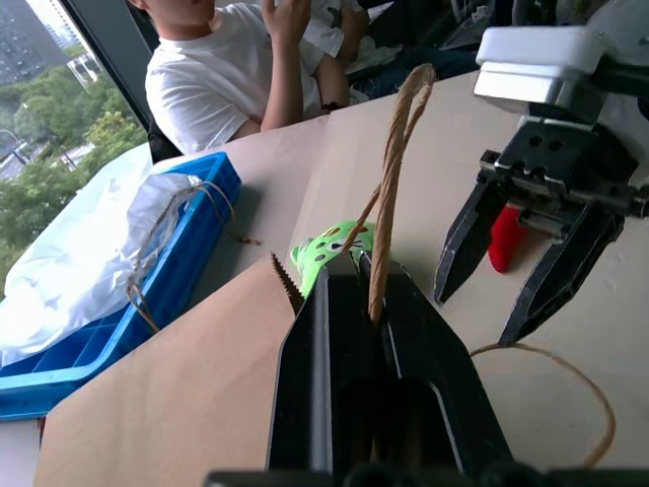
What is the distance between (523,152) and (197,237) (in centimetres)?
36.1

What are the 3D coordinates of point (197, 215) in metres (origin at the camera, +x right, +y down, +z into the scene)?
(-0.147, -0.037, 0.465)

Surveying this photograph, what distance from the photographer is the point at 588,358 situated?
0.236 metres

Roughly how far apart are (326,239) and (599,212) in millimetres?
211

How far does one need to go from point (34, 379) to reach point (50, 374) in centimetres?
1.3

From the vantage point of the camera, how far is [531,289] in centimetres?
16.7

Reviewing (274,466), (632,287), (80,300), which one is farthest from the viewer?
(80,300)

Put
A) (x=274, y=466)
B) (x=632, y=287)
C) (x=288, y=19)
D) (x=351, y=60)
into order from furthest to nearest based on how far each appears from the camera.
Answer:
(x=351, y=60), (x=288, y=19), (x=632, y=287), (x=274, y=466)

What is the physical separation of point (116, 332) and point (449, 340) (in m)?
0.340

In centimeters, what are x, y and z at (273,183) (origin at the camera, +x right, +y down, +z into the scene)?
(-7.1, -9.0, 56.0)

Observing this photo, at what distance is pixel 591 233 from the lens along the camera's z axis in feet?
0.536

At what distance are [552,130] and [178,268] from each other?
13.90 inches

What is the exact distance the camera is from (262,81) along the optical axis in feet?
2.861

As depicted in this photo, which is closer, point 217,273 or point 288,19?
point 217,273

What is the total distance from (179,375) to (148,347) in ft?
0.187

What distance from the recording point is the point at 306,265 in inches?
13.23

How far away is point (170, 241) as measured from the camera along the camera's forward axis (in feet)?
1.396

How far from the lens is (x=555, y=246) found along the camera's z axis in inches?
6.61

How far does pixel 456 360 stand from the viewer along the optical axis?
63 millimetres

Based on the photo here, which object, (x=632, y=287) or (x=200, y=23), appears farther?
(x=200, y=23)

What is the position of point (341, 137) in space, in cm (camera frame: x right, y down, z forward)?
(2.5, -16.5, 60.2)

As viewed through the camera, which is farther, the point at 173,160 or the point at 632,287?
the point at 173,160

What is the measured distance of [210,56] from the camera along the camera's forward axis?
837 mm
